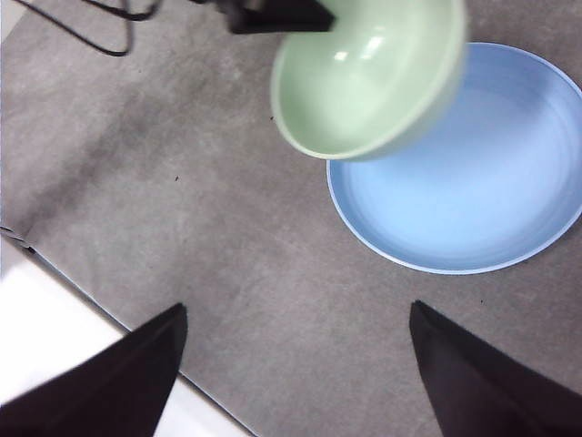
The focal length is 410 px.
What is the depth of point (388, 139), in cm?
25.6
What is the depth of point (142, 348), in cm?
9.4
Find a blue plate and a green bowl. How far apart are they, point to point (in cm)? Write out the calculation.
Blue plate: at (477, 196), depth ≈ 32.8 cm
Green bowl: at (358, 88), depth ≈ 32.0 cm
Difference across the image ≈ 12.7 cm
Depth difference = 32.8 − 32.0 = 0.8 cm
Distance = √(difference across the image² + depth difference²) = √(12.7² + 0.8²) = 12.7 cm
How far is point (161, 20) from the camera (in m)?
0.55
